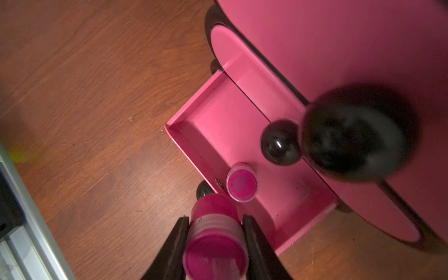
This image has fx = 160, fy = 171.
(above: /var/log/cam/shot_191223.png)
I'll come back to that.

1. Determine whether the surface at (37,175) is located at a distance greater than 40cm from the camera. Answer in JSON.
{"value": false}
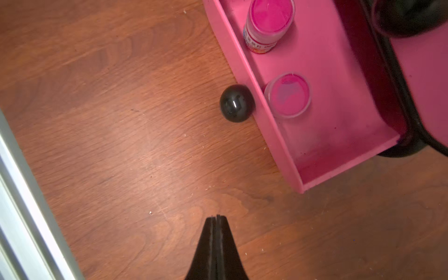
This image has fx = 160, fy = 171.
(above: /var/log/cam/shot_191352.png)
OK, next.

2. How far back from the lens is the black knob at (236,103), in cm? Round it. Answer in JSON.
{"value_cm": 13}
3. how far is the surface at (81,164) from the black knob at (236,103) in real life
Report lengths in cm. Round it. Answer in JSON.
{"value_cm": 16}
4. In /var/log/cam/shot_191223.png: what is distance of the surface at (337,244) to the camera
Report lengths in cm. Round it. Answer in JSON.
{"value_cm": 19}
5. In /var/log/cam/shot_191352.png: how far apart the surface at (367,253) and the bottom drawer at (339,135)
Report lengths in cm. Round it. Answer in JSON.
{"value_cm": 14}
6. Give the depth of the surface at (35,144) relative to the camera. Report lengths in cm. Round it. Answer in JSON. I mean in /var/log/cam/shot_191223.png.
{"value_cm": 21}
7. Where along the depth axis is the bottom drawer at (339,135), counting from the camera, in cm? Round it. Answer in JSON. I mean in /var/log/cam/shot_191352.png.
{"value_cm": 16}
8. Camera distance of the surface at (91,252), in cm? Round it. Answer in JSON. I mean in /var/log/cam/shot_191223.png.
{"value_cm": 20}
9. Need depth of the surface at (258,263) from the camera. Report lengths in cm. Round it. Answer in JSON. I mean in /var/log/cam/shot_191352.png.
{"value_cm": 17}
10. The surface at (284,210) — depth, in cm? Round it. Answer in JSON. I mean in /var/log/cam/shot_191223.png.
{"value_cm": 19}
